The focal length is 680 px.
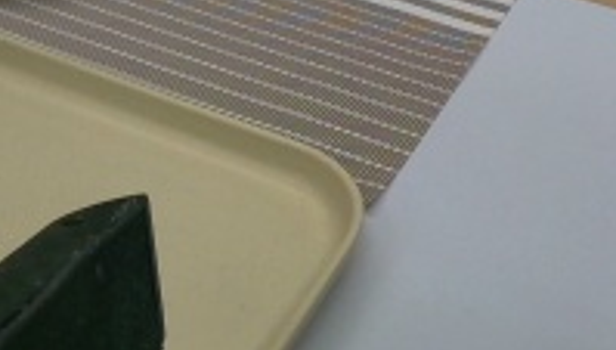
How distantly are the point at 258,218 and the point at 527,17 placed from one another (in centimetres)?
21.7

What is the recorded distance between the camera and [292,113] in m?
0.256

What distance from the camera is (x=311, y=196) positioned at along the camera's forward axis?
212 mm

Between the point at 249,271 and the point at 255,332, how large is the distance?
0.070 ft

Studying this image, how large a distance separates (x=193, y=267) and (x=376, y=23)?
179mm

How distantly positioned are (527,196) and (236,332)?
0.373ft

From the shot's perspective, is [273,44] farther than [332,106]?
Yes

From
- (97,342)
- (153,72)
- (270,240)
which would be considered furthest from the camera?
(153,72)

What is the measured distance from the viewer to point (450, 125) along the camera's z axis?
0.849 feet

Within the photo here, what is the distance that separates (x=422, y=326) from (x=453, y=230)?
0.138 ft

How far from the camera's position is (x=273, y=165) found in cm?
22.0

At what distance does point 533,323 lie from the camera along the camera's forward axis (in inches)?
7.16

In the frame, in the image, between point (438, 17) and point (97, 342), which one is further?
point (438, 17)

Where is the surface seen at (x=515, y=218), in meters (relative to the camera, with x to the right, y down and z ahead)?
(0.069, 0.014, 0.218)

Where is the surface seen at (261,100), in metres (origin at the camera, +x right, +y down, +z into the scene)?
(-0.017, -0.028, 0.262)

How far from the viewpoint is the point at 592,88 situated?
29.3 centimetres

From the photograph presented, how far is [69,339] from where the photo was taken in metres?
0.074

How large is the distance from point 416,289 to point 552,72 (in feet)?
0.526

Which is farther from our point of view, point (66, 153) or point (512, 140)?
point (512, 140)

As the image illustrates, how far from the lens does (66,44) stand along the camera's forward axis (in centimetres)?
28.2

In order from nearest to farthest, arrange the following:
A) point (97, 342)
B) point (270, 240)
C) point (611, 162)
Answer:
1. point (97, 342)
2. point (270, 240)
3. point (611, 162)

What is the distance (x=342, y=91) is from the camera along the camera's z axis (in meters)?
0.273

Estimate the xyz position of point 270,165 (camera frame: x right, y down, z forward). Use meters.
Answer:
(-0.011, -0.003, 0.220)
